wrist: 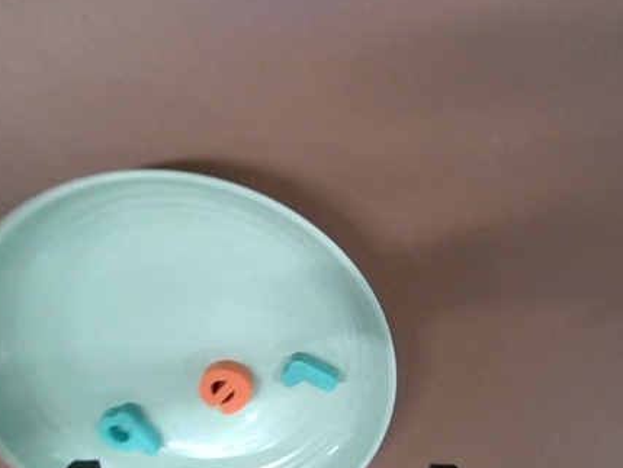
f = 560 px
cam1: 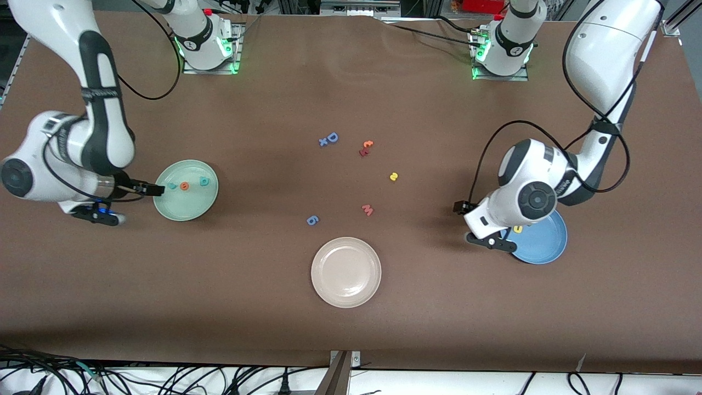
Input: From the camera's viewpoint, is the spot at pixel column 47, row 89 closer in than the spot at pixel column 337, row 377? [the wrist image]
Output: Yes
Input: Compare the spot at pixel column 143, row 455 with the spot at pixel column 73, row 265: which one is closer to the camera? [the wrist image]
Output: spot at pixel column 73, row 265
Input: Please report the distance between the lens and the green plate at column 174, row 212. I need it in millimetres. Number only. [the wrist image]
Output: 238
